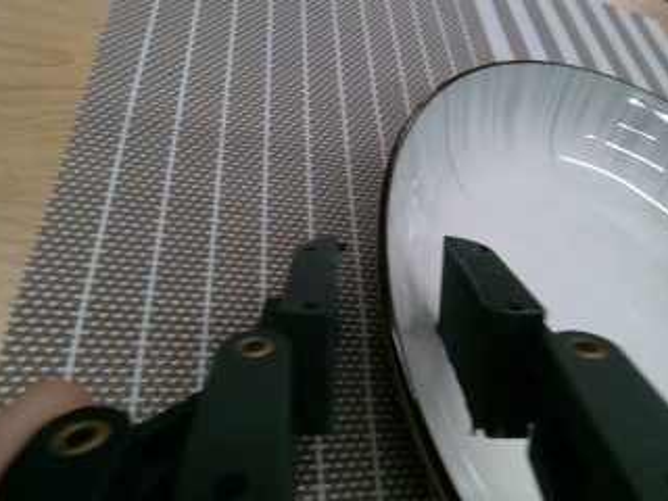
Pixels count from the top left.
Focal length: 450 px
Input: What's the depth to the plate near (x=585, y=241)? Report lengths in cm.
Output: 14.7 centimeters
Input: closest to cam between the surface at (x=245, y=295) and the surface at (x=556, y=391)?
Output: the surface at (x=556, y=391)
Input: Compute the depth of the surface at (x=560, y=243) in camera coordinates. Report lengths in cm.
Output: 14.1 centimeters
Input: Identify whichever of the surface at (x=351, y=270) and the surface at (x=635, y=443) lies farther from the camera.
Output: the surface at (x=351, y=270)
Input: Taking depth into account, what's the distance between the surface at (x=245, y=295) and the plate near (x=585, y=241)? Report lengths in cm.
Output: 11.2 centimeters
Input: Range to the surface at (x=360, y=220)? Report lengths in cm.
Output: 13.2 centimeters
